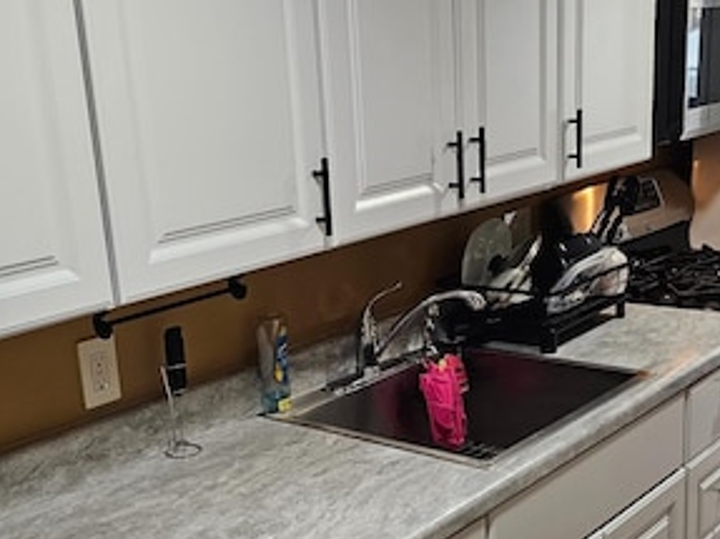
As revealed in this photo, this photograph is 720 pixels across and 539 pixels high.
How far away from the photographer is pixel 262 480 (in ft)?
6.06

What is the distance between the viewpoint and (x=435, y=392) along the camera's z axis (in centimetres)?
205

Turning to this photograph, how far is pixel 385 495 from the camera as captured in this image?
1.76 meters

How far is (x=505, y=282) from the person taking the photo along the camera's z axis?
2.72 m

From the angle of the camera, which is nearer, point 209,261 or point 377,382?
point 209,261

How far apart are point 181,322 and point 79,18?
727 mm

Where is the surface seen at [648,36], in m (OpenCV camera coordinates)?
(0.72, -0.57, 2.79)

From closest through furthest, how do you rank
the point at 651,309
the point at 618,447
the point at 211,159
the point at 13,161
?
1. the point at 13,161
2. the point at 211,159
3. the point at 618,447
4. the point at 651,309

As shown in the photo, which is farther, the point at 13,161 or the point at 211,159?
the point at 211,159

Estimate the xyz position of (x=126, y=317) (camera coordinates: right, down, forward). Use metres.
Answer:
(-0.42, 0.09, 1.99)

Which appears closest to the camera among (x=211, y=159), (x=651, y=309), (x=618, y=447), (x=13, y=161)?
(x=13, y=161)

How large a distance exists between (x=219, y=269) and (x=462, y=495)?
1.75 ft

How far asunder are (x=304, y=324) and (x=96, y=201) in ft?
2.83

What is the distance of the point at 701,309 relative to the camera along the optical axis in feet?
9.14

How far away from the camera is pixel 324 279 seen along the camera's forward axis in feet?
7.90

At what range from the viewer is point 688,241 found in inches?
140

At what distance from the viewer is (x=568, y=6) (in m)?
2.49

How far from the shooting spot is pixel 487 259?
276 centimetres

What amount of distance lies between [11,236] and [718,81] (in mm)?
2115

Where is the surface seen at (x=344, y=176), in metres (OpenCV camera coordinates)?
(-0.03, -0.16, 1.98)

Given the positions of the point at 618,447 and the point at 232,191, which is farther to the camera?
the point at 618,447

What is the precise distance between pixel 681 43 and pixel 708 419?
0.96 meters

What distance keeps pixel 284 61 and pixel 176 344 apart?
1.82 ft
